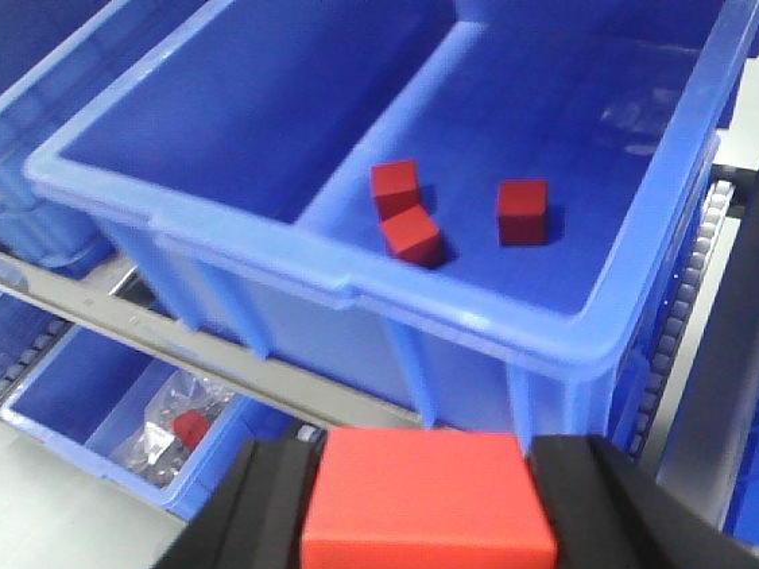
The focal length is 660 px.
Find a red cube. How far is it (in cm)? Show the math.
Pixel: (426, 546)
Endpoints: (302, 537), (553, 537)
Size in pixels = 553 - 302 = 251 px
Actual size: about 3.3 cm
Depth = focal length * actual size / size in pixels = 660 * 3.3 / 251 = 8.7 cm
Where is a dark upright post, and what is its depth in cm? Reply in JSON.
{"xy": [756, 270], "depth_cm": 45.4}
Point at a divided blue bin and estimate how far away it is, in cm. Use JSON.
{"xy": [325, 277], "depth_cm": 31.2}
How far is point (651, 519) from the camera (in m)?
0.09
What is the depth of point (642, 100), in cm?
61.4
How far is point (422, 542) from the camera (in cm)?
8.8
